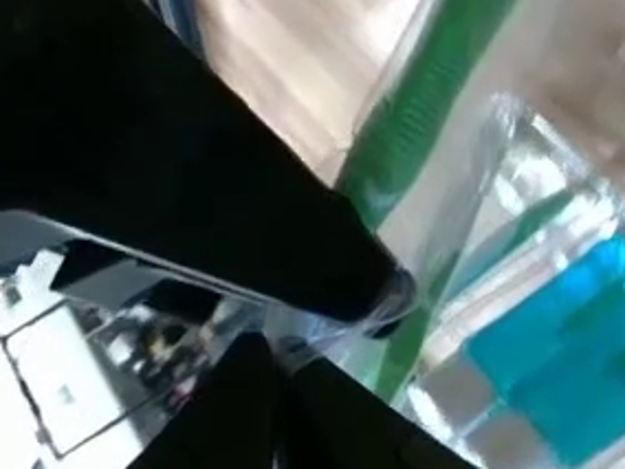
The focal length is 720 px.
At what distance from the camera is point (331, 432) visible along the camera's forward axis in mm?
77

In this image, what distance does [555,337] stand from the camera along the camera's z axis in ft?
0.851

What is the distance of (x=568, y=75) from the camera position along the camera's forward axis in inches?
10.35

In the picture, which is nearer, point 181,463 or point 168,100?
point 181,463

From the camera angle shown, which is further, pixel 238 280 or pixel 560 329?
pixel 560 329

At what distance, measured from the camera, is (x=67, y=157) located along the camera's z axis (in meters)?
0.113

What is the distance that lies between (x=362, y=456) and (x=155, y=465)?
0.020 metres

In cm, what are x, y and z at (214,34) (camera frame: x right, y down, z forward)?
(-8.5, -17.2, 60.9)

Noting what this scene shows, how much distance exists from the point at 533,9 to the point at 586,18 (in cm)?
2.3

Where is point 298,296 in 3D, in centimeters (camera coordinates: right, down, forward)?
(-0.3, 1.0, 11.3)

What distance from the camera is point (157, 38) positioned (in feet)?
0.392

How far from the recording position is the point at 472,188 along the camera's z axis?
0.312 metres

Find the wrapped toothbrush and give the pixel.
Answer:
(392, 355)

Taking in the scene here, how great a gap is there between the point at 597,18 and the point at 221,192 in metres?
0.168

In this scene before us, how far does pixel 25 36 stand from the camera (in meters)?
0.112

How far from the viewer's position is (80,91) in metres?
0.115

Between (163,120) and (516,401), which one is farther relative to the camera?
(516,401)

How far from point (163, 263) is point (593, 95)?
19.1cm
